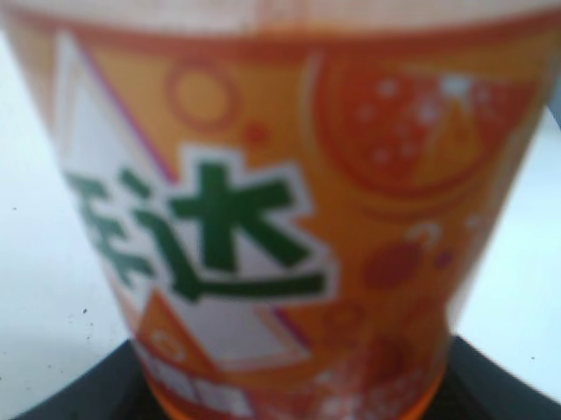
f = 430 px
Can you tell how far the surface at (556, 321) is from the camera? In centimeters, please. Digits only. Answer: 19.4
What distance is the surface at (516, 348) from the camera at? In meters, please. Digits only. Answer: 0.184
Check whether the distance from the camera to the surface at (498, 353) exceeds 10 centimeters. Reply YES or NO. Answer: YES
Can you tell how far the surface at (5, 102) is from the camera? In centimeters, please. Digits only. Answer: 30.9
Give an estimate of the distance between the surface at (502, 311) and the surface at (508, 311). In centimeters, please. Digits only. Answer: 0.3
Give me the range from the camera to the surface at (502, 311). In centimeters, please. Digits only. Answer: 19.8
